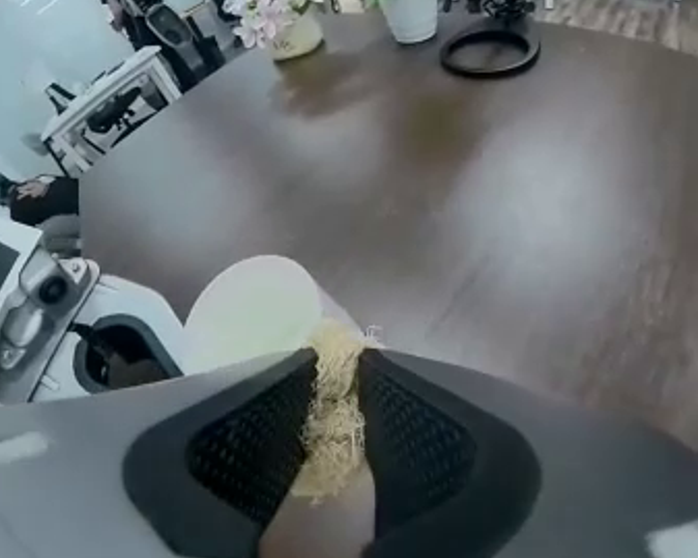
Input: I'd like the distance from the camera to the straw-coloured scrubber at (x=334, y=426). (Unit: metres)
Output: The camera is 0.119 m from the straw-coloured scrubber at (x=334, y=426).
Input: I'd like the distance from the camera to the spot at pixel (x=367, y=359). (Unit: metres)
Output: The camera is 0.110 m from the spot at pixel (x=367, y=359).
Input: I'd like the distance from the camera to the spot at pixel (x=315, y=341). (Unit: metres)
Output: The camera is 0.121 m from the spot at pixel (x=315, y=341).
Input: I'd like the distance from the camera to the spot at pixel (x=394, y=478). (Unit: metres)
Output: The camera is 0.101 m from the spot at pixel (x=394, y=478).
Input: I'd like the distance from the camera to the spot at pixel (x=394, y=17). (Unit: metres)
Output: The camera is 0.395 m from the spot at pixel (x=394, y=17).
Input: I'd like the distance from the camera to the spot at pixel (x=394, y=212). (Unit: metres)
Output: The camera is 0.279 m from the spot at pixel (x=394, y=212).
